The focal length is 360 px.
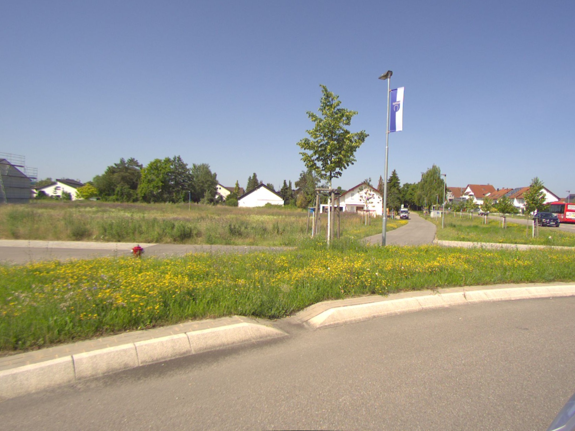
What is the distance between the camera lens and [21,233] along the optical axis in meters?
18.9

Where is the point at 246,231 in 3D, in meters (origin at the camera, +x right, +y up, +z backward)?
(-2.33, -0.88, -20.57)

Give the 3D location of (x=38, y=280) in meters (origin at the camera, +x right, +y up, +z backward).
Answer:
(-3.37, -0.85, -5.01)

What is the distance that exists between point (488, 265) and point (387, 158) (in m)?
6.14

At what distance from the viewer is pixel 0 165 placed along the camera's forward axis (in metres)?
68.3

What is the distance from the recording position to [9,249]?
15166 millimetres

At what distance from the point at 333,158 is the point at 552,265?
17.6 feet

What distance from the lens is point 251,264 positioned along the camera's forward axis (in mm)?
7059

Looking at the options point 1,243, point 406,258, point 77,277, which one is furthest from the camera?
point 1,243

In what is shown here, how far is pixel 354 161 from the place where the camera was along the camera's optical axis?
9601 millimetres

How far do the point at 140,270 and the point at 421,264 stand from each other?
16.8 feet

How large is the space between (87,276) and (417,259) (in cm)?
668

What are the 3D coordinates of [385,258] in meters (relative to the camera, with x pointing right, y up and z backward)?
(2.27, -0.95, -8.16)

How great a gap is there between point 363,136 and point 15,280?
27.6 feet

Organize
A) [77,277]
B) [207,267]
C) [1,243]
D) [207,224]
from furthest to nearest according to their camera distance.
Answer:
[207,224]
[1,243]
[207,267]
[77,277]

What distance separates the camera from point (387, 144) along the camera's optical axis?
41.7 feet

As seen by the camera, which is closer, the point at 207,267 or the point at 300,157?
the point at 207,267

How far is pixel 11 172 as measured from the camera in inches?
2781

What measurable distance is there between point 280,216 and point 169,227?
3519 centimetres

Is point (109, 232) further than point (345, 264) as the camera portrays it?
Yes

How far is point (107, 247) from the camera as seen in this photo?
16176mm

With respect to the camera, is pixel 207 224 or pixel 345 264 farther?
pixel 207 224

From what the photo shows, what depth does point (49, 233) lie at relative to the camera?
1928 cm
